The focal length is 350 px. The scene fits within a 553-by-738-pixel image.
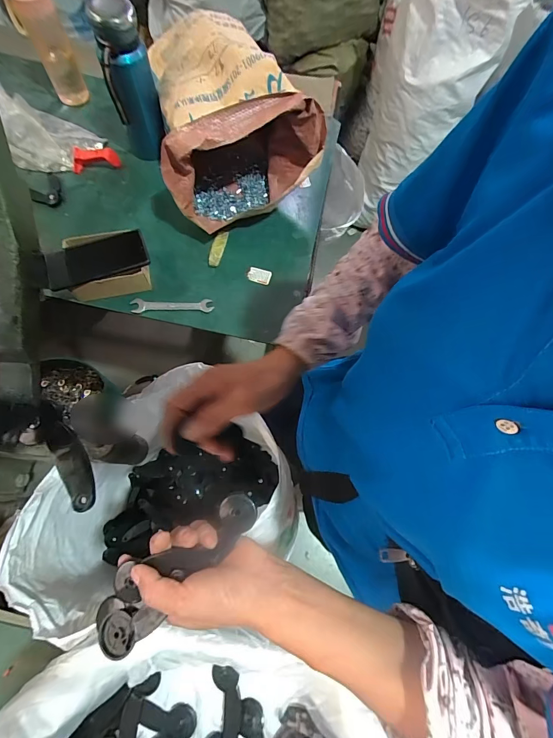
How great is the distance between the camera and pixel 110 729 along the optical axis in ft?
1.29

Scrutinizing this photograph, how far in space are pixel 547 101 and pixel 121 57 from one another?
0.58 meters

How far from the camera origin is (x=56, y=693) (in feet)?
1.07

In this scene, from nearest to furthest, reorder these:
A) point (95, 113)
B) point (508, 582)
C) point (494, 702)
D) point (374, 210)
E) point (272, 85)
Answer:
1. point (508, 582)
2. point (494, 702)
3. point (272, 85)
4. point (95, 113)
5. point (374, 210)

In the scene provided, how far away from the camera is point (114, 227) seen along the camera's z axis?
61.7 cm

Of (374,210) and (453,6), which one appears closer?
(453,6)

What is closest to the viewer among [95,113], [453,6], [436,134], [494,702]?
[494,702]

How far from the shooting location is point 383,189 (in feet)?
4.83

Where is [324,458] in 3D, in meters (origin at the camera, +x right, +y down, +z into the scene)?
(0.057, 0.106, 0.415)

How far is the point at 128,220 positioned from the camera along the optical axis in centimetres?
62.1

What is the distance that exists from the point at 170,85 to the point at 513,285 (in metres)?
0.63

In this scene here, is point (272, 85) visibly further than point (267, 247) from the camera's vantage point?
No

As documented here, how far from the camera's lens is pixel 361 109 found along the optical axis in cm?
170.6

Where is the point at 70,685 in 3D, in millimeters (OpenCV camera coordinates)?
(-198, 302, 336)

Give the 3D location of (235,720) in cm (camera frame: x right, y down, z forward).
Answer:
(-4.9, 41.5, 41.9)

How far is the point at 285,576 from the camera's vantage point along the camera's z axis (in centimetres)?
29.7

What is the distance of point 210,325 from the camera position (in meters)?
0.58

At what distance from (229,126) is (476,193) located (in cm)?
44.8

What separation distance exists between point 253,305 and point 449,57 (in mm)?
957

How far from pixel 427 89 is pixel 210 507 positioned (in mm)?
1315

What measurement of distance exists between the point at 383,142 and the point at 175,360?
1.15 m

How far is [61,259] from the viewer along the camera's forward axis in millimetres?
508

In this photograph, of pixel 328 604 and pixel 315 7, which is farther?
pixel 315 7
